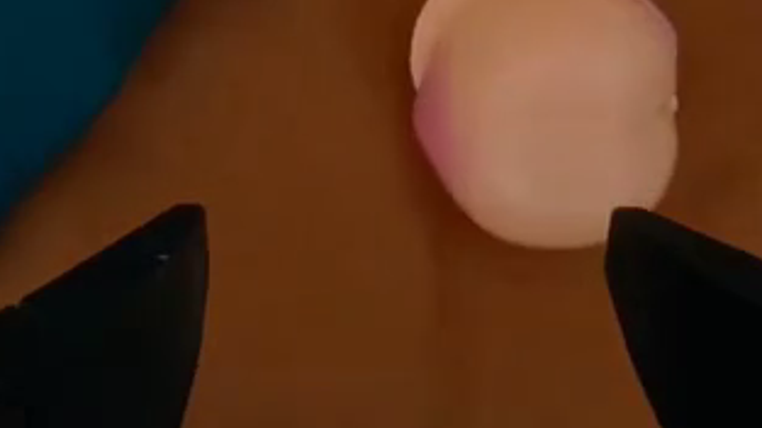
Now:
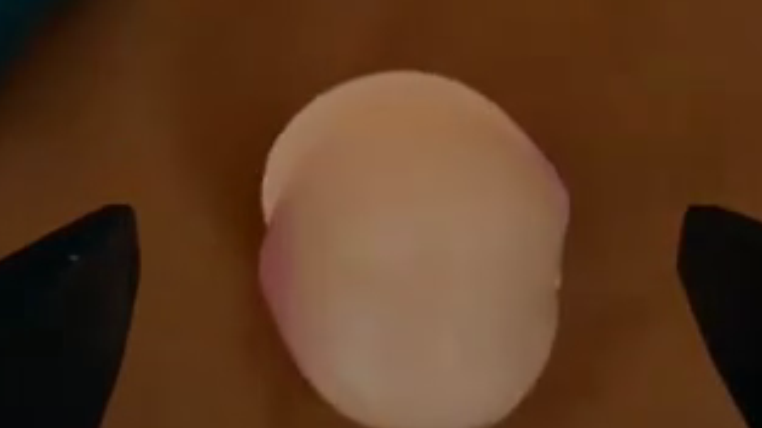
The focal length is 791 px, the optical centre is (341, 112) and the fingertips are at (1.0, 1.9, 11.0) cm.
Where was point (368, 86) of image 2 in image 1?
out of view
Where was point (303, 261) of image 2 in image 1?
[450, 112]
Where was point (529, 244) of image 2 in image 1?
[643, 74]
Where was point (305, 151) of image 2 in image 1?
[446, 19]
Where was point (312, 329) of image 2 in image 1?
[462, 168]
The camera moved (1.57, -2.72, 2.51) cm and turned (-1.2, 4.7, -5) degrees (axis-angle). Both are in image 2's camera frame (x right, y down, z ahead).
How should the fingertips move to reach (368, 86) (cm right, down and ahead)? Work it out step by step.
Match in image 1: out of view, so can't triangulate
Estimated depth: about 12.9 cm
Right of the camera = (x - centre x) * depth / focal length = (368 - 341) * 12.9 / 791 = 0.4 cm
Down from the camera = (y - centre y) * depth / focal length = (86 - 112) * 12.9 / 791 = -0.4 cm
Offset = (right, down, depth) - fingertips = (0.4, -0.4, 12.9) - (1.0, 1.9, 11.0) = (-0.6, -2.3, 1.9) cm
Would the fingertips close on that exact spot? no
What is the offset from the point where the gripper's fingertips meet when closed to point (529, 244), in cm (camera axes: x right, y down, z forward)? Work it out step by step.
Match in image 1: (643, 74)
Lens distortion: small
Corrected for the turn = (643, 74) rotated by (1.2, -4.7, 5) degrees = (574, 82)
Shift in y = 82 - 244 = -162 px
Pixels from centre = 82 - 112 = -30 px
Depth = (focal length * move down - pixels from centre * move ahead) / shift = (791 * (-2.72) - (-30) * 2.51) / (-162) = (-2151.52 - (-75.3)) / (-162) = -2076.22 / (-162) = 12.8 cm
Right of the camera = (x - centre x) * depth / focal length = (529 - 341) * 12.8 / 791 = 3.0 cm
Down from the camera = (y - centre y) * depth / focal length = (244 - 112) * 12.8 / 791 = 2.1 cm
Offset = (right, down, depth) - fingertips = (3.0, 2.1, 12.8) - (1.0, 1.9, 11.0) = (2.0, 0.2, 1.8) cm
Would the fingertips close on that exact spot? no
